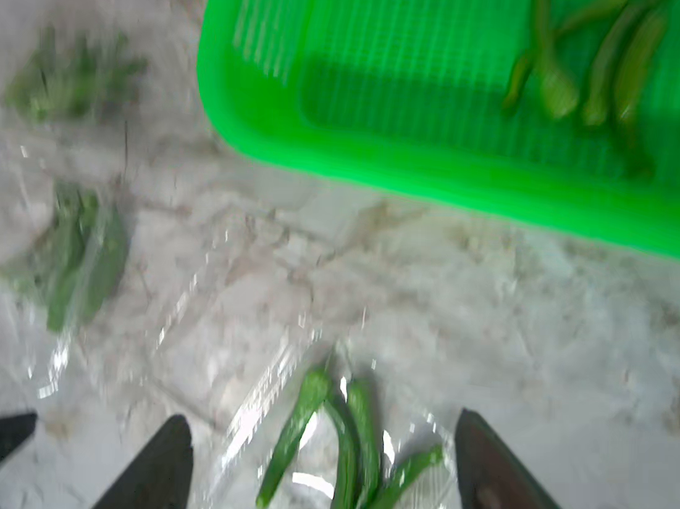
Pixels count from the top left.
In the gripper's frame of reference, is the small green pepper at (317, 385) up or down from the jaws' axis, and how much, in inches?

6.6in down

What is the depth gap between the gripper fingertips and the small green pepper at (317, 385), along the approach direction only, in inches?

6.2in

